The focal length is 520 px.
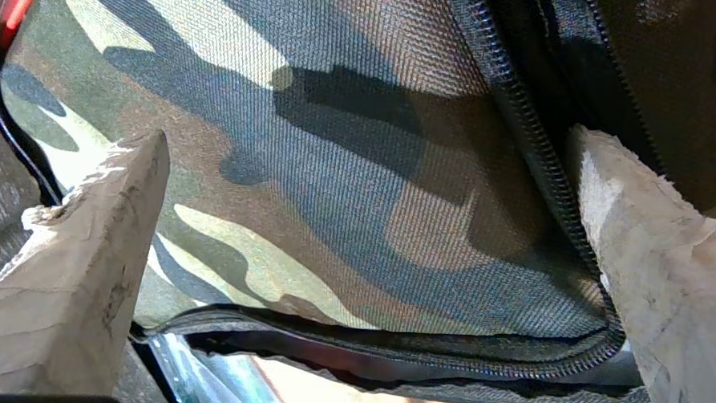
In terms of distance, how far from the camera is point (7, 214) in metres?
0.623

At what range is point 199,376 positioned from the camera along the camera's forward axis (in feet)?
2.305

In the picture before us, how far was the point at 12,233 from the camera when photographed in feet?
2.100

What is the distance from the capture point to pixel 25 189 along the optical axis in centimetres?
64.1

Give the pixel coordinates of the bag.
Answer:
(305, 130)

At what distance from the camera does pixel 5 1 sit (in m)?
0.601
